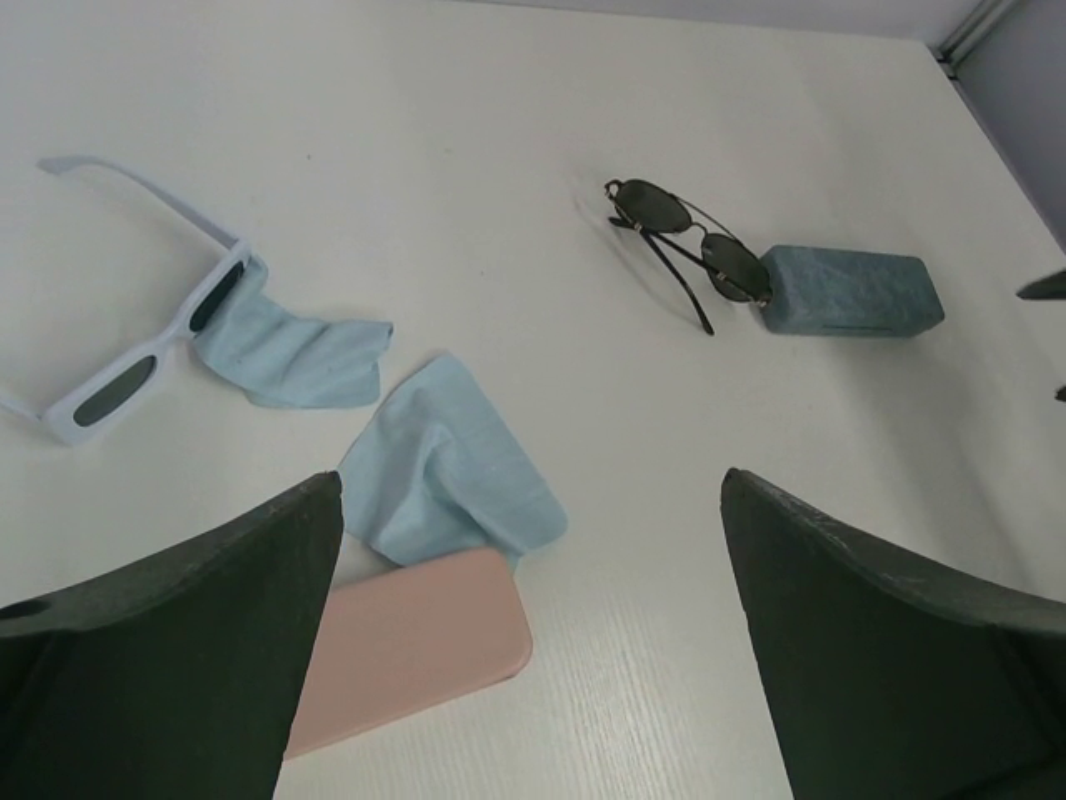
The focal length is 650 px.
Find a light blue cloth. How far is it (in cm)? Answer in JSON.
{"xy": [438, 479], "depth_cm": 37.7}
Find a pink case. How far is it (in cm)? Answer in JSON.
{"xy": [417, 637], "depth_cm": 32.6}
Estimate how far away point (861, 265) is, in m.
0.525
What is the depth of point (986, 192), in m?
0.698
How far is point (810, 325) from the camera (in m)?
0.509
